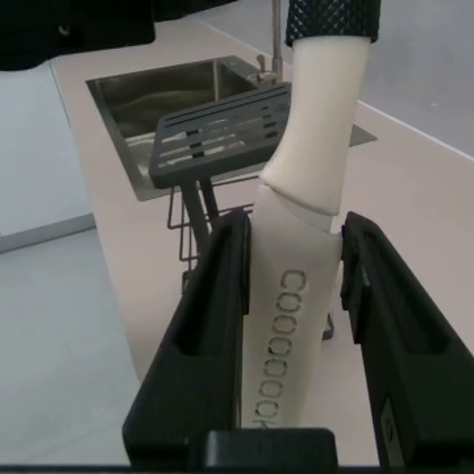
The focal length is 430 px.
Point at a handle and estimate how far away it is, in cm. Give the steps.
Location: (345, 21)
Edge pixels: (287, 23), (378, 23)
Apparent size = 378 - 287 = 91 px
Real size ≈ 2.1 cm
Distance from the camera = focal length * real size / apparent size = 430 * 2.1 / 91 = 9.9 cm
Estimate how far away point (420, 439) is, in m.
0.063
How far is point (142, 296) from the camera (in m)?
0.441
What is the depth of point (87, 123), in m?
0.811
